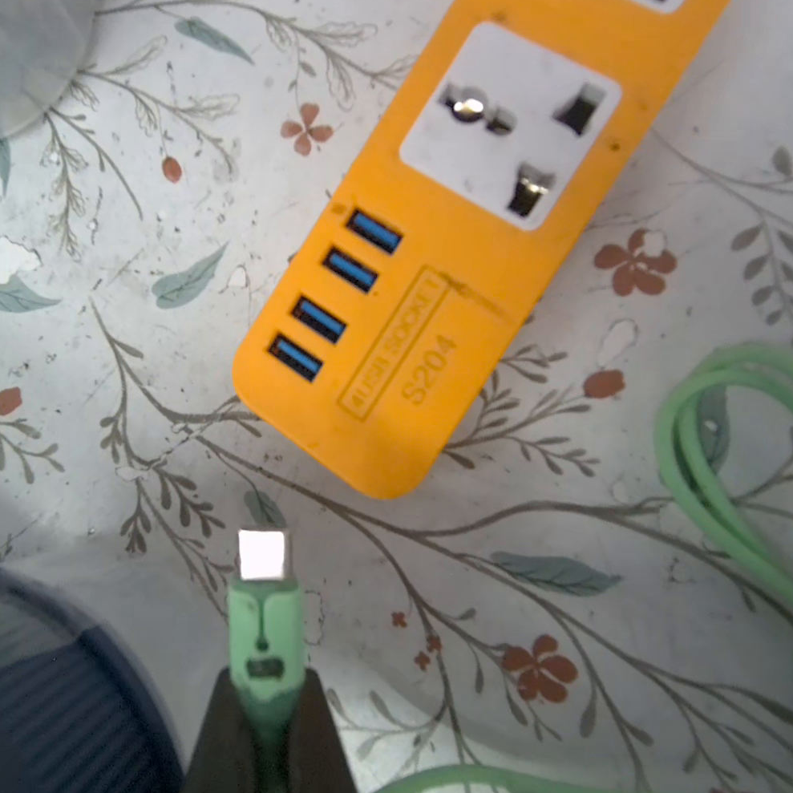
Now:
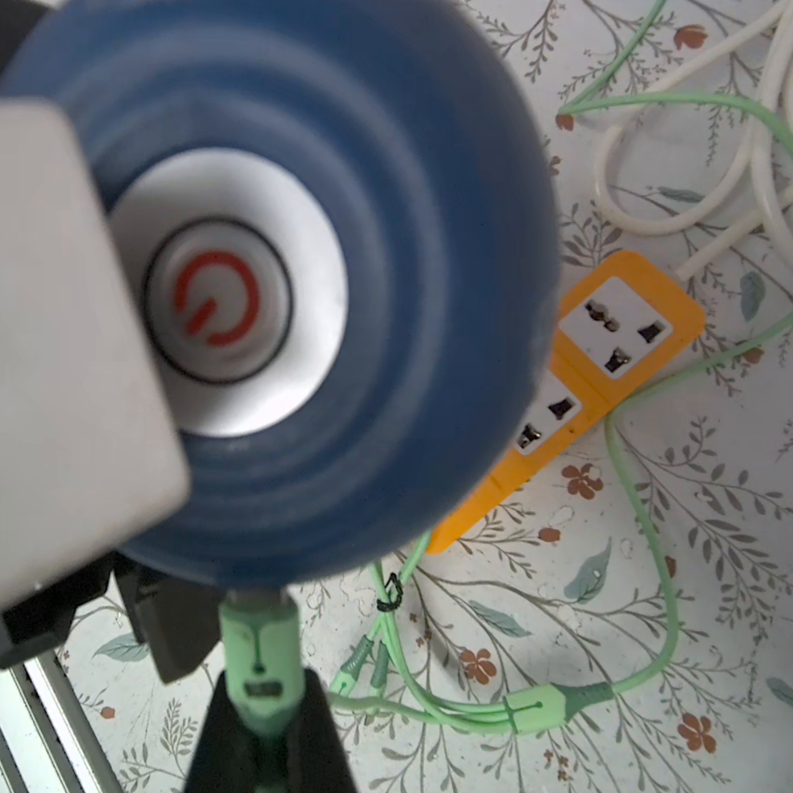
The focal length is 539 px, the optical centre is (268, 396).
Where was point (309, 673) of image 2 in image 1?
moved
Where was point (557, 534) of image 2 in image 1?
[619, 377]
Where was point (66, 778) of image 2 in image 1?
out of view
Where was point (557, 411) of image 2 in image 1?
[574, 120]
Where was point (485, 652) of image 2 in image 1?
[547, 640]
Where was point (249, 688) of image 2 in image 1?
moved
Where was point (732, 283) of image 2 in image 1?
out of view
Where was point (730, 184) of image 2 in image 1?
out of view
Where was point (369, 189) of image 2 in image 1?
out of view
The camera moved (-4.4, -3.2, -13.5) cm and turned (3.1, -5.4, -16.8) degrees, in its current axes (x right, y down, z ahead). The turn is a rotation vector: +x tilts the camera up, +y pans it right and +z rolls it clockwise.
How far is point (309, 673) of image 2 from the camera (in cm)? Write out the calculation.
Match in image 1: it moved, so can't triangulate
Depth ≈ 9.0 cm
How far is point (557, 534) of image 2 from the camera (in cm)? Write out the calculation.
Match in image 1: (619, 377)
Lens distortion: small, but non-square pixels can throw off triangulation
Depth ≈ 25.9 cm
